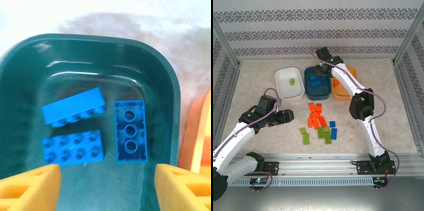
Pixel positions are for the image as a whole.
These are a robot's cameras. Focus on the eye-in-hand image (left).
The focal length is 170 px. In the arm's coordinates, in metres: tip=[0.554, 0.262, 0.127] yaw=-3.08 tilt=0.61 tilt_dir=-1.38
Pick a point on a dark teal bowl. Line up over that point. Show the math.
Dark teal bowl: at (158, 66)
Where the gripper would land: (114, 154)
Offset right in the image ≈ 0.042 m
Offset up in the image ≈ 0.079 m
Image right, in the arm's axes = (cos(yaw), sin(yaw)) = (cos(-3.08), sin(-3.08)) = (-0.998, -0.062)
Image up, in the arm's axes = (-sin(yaw), cos(yaw)) = (0.062, -0.998)
Move = offset right * image right + offset up * image up = 0.042 * (-0.998, -0.062) + 0.079 * (0.062, -0.998) = (-0.037, -0.081) m
New position = tip + move = (0.554, 0.262) + (-0.037, -0.081) = (0.517, 0.181) m
Distance to move = sqrt((-0.037)^2 + (-0.081)^2) = 0.089 m
Lined up before the move (within 0.02 m)? 0.089 >= 0.02, so no
